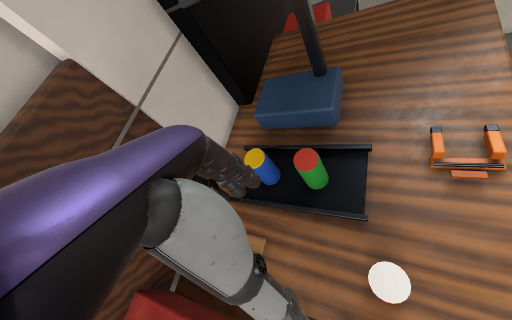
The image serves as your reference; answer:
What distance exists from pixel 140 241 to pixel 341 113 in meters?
0.74

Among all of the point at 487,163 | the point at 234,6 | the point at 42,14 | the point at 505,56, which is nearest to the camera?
the point at 42,14

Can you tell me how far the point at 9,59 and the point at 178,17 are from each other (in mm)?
409

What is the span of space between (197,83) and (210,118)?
0.428 feet

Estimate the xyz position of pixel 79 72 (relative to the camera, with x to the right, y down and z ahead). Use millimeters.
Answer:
(-387, -192, 488)

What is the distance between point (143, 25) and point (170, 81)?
153mm

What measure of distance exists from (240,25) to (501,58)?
2.647 feet

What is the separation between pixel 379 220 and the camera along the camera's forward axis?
542mm

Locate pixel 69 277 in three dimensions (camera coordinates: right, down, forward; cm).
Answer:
(-6.1, 3.8, 7.2)

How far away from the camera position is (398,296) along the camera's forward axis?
14.11 inches

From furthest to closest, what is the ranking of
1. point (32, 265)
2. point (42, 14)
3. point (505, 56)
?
point (505, 56) → point (42, 14) → point (32, 265)

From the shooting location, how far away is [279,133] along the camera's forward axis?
0.81 m

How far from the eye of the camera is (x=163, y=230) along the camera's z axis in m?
0.12

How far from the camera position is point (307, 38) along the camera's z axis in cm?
62.1

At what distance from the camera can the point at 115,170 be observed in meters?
0.10

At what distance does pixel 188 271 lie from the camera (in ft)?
0.43

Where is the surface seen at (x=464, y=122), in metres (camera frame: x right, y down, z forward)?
(0.524, -0.094, 0.558)

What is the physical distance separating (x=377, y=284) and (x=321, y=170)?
27.0 cm

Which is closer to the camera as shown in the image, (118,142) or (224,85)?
(118,142)

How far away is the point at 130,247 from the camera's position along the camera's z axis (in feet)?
0.32

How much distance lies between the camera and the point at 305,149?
566 millimetres

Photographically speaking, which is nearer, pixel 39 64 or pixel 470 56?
pixel 39 64

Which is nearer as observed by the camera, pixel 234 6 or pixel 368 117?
pixel 368 117
